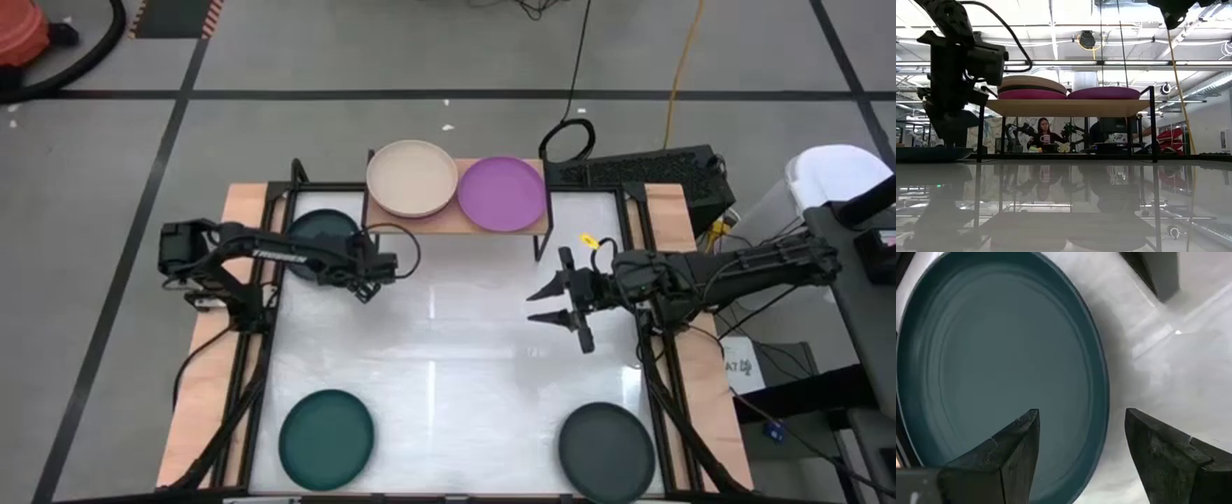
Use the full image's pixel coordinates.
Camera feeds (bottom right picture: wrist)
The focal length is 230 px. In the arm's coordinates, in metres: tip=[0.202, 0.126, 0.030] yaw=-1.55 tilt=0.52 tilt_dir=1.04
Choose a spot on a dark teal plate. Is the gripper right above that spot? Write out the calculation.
Dark teal plate: pixel (993, 357)
Where the gripper would land: (1101, 409)
Offset right in the picture ≈ -0.093 m
Offset up in the picture ≈ 0.031 m
Picture right, in the arm's axes = (cos(yaw), sin(yaw)) = (cos(-1.55), sin(-1.55)) = (0.021, -1.000)
Picture up, in the arm's axes = (-sin(yaw), cos(yaw)) = (1.000, 0.021)
Move = offset right × picture right + offset up × picture up = -0.093 × (0.021, -1.000) + 0.031 × (1.000, 0.021) = (0.029, 0.094) m
New position = tip + move = (0.202, 0.126) + (0.029, 0.094) = (0.231, 0.220) m
Length of the move = √(0.029² + 0.094²) = 0.098 m
Lined up (within 0.02 m)? 0.098 ≥ 0.02, so no
